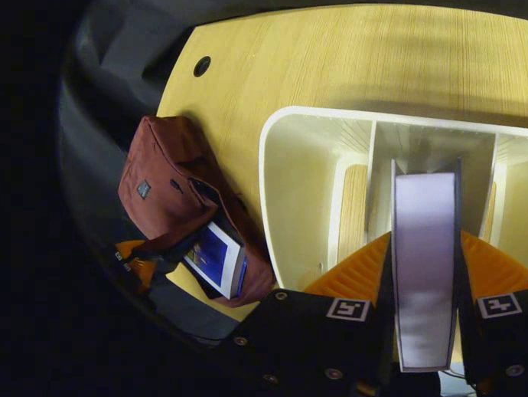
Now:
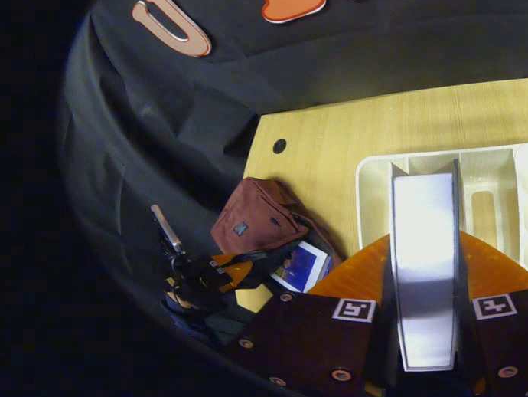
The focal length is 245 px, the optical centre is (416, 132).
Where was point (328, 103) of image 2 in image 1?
[274, 8]
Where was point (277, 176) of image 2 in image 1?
[190, 110]
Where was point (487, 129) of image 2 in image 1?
[503, 83]
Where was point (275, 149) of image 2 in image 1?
[197, 71]
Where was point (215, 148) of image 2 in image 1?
[135, 72]
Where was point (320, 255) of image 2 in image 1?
[231, 245]
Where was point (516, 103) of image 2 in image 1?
out of view
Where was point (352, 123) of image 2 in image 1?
[299, 38]
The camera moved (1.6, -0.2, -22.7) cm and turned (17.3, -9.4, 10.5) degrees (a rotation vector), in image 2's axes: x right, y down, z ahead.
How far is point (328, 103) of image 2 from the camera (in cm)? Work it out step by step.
Match in image 1: (274, 8)
Lens distortion: too large to triangulate
Estimated depth ~ 68.8 cm
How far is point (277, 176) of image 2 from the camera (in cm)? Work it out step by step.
Match in image 1: (190, 110)
Lens distortion: too large to triangulate
Estimated depth ~ 62.0 cm
